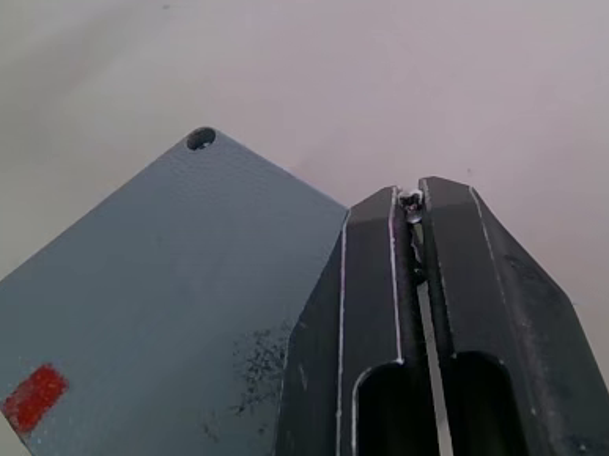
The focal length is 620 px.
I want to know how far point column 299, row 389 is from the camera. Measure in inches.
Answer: 2.8 in from the camera.
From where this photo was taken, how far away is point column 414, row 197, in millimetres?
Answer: The depth is 110 mm.
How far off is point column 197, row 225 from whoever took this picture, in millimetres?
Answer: It's 126 mm away.
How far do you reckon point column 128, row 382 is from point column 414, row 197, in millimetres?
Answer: The distance is about 61 mm.
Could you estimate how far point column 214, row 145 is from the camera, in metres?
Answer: Its depth is about 0.142 m.
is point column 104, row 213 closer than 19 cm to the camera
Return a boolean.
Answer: true
